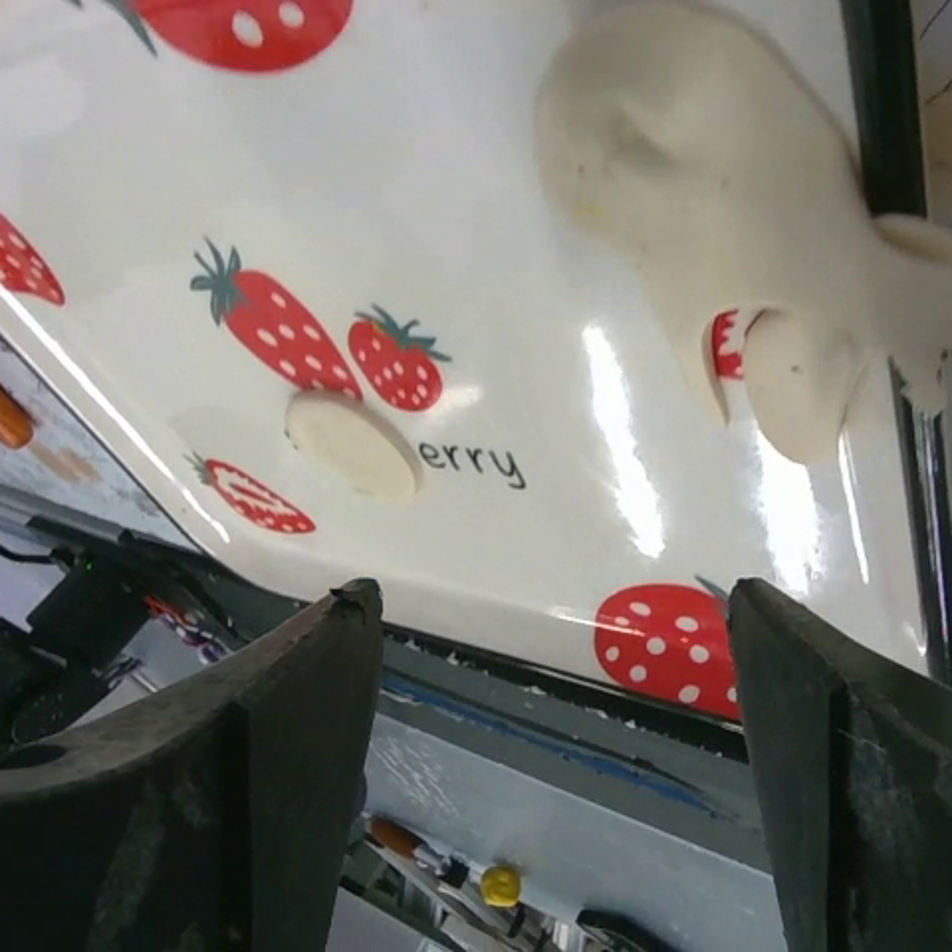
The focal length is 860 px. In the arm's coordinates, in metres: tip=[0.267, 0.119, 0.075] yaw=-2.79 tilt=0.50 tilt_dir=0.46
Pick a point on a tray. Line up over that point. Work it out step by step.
Tray: at (104, 169)
Going straight down, the gripper lands at: (699, 357)
Offset right in the picture: about -0.185 m
Offset up in the picture: about -0.011 m, ignoring height (the point only appears above the landing spot because of the viewpoint)
Picture right, in the arm's axes = (cos(yaw), sin(yaw)) = (cos(-2.79), sin(-2.79)) = (-0.939, -0.344)
Picture up, in the arm's axes = (-sin(yaw), cos(yaw)) = (0.344, -0.939)
Move = offset right * picture right + offset up * picture up = -0.185 * (-0.939, -0.344) + (-0.011) * (0.344, -0.939) = (0.170, 0.074) m
Target = tip + move = (0.267, 0.119) + (0.170, 0.074) = (0.437, 0.193) m
Length of the move = sqrt(0.170^2 + 0.074^2) = 0.185 m
Lined up already (within 0.02 m)? 0.185 >= 0.02, so no
